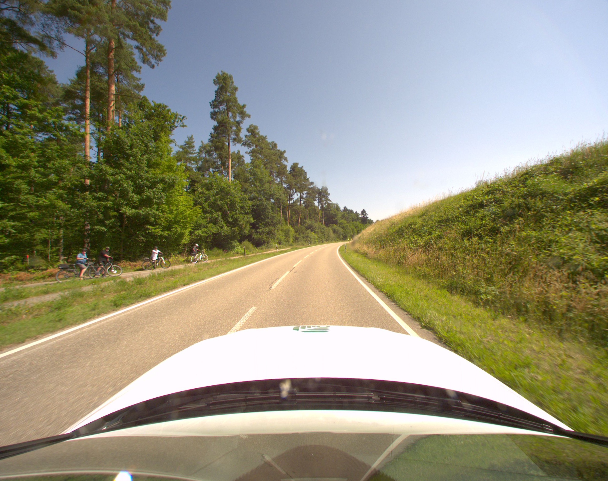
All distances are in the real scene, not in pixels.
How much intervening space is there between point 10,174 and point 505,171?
26463mm

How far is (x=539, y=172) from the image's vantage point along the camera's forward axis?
31.5ft

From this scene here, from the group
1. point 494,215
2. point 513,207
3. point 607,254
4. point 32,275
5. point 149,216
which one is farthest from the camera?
point 149,216

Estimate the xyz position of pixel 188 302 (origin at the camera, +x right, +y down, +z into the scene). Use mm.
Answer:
(-2943, 1529, 5567)

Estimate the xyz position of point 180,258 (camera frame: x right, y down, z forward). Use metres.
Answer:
(-11.99, 1.77, 21.35)

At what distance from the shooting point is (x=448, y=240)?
9.39m

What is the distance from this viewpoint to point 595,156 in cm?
816

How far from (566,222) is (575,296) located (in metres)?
3.81

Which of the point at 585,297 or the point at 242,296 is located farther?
the point at 242,296

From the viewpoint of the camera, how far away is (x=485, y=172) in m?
13.6

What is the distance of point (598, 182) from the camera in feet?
21.2

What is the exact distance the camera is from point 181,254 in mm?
23339

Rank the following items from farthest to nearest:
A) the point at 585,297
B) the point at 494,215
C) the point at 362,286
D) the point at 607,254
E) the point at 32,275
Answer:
the point at 32,275 → the point at 494,215 → the point at 362,286 → the point at 607,254 → the point at 585,297

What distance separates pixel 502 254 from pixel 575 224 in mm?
1627

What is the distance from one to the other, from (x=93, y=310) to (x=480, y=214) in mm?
12455

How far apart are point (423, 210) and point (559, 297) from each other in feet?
51.7

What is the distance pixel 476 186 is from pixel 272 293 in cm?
1296

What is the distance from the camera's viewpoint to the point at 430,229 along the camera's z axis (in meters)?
12.7

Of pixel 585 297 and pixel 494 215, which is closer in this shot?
pixel 585 297

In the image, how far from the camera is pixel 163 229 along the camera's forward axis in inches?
763

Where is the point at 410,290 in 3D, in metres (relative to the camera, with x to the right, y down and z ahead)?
(2.74, 1.37, 6.11)

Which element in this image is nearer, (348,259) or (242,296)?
(242,296)

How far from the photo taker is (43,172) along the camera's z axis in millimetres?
13346
